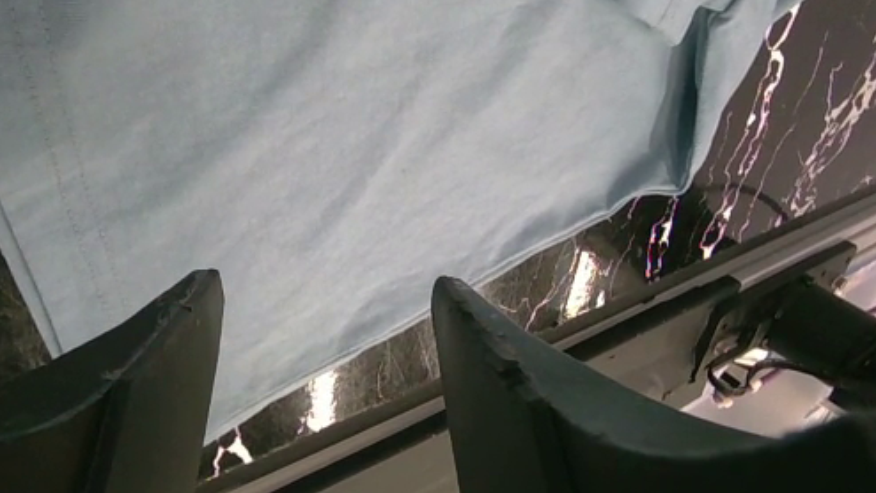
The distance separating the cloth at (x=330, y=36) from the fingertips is 10 centimetres.
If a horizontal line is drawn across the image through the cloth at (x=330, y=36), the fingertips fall below it.
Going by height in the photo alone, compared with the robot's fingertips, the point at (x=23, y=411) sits lower.
